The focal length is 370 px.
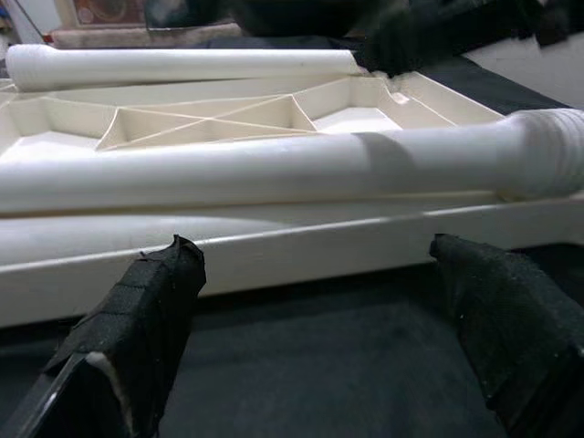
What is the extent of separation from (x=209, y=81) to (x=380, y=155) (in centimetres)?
28.0

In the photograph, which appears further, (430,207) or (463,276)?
(430,207)

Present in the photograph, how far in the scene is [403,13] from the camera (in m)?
0.136

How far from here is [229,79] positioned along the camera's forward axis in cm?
39.5

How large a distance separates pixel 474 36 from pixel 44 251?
0.187 metres

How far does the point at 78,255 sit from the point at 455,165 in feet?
0.559

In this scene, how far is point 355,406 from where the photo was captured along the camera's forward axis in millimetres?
135

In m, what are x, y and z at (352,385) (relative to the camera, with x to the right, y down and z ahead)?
(0.022, 0.064, 0.142)

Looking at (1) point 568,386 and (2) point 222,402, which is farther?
(2) point 222,402

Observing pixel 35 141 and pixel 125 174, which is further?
pixel 35 141

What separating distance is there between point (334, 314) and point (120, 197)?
11.1 centimetres

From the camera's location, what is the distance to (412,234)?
6.91 inches

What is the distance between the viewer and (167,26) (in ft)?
3.120

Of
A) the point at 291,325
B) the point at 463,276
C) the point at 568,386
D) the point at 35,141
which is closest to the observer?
the point at 568,386

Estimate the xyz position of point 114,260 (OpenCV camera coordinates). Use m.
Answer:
(-0.073, 0.017, 0.148)

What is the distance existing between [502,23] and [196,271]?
0.133 meters

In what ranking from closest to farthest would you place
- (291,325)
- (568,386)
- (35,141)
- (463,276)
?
(568,386)
(463,276)
(291,325)
(35,141)

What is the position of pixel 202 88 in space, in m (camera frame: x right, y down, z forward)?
(-0.100, -0.137, 0.389)

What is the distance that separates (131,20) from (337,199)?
3.322 feet

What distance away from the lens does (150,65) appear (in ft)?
1.250

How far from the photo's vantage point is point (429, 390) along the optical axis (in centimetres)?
14.0

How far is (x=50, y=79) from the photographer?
1.205 feet

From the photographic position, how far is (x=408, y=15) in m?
0.136
